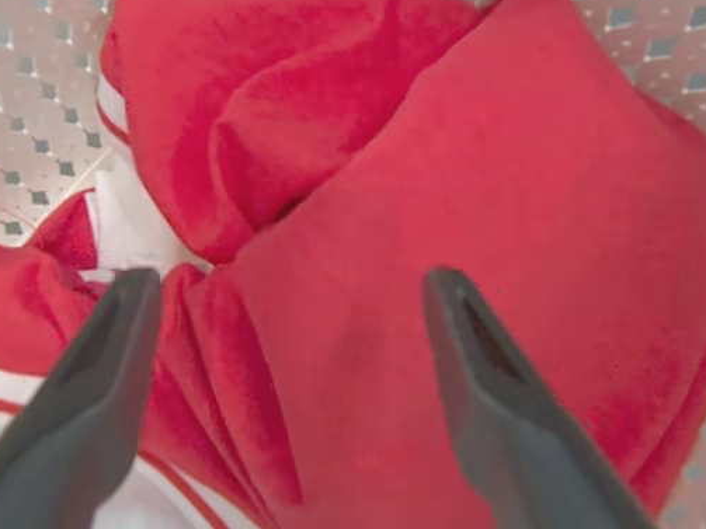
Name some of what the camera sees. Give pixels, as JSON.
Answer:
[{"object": "clothing", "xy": [528, 233]}]

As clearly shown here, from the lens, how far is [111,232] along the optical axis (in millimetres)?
202

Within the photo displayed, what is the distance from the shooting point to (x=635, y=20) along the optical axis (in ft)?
0.540

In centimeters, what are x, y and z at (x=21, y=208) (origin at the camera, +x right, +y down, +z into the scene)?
(-10.1, -1.7, 20.4)

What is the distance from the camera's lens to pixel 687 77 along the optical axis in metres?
0.168

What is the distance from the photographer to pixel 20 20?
0.160 meters

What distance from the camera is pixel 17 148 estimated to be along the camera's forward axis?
0.189 m

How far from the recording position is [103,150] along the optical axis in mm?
213

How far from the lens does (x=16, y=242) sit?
0.682ft

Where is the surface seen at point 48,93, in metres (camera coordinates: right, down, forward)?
(-0.085, -0.048, 0.185)

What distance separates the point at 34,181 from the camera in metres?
0.202
